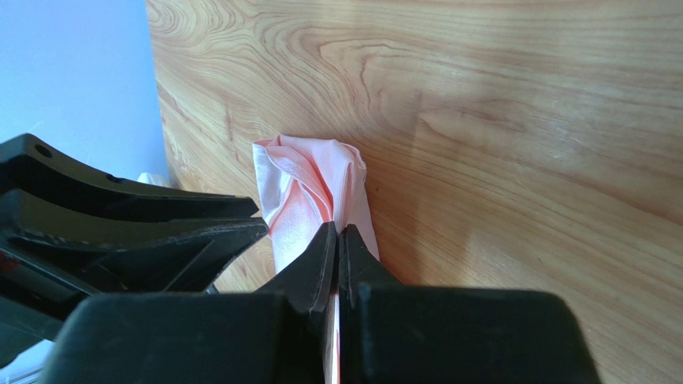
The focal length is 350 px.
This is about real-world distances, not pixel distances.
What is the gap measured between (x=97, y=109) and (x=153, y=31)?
0.183 metres

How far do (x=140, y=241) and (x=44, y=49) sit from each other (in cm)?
55.2

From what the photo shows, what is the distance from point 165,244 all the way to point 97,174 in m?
0.053

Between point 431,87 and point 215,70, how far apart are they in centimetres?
26.9

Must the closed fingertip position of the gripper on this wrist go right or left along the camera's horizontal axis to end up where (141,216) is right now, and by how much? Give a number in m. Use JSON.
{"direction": "left", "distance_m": 0.104}

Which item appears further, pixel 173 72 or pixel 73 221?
pixel 173 72

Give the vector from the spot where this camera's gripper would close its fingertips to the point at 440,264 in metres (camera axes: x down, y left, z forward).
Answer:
(0.018, -0.049, 0.012)

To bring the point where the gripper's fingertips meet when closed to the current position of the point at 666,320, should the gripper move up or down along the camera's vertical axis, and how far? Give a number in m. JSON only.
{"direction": "down", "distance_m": 0.020}

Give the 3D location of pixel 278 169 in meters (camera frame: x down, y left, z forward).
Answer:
(-0.015, 0.041, 0.240)

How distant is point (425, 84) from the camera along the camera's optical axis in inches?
5.83

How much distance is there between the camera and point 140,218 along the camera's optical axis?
18.3 cm

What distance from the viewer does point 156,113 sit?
0.638 metres

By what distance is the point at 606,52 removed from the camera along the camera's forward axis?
3.80 inches

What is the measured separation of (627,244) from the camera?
0.102 metres

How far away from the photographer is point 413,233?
17.2 cm

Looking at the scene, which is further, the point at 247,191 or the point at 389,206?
the point at 247,191

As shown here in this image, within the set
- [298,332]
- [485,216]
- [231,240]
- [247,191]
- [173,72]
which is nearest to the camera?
[298,332]

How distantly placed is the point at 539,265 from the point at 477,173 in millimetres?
41

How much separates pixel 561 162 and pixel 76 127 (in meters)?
0.703

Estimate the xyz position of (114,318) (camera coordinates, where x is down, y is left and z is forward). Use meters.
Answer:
(0.012, 0.021, 0.032)

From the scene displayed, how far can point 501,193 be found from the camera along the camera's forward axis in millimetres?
131

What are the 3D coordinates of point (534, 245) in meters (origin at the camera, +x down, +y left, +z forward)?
(0.020, -0.072, 0.124)

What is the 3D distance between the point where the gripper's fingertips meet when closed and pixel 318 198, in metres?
0.061

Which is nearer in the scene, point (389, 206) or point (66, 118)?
point (389, 206)

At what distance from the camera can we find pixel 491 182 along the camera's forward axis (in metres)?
0.133

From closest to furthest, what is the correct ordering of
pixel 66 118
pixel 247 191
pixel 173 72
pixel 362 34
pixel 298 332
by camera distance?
pixel 298 332, pixel 362 34, pixel 247 191, pixel 173 72, pixel 66 118

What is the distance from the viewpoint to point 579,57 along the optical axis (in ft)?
0.334
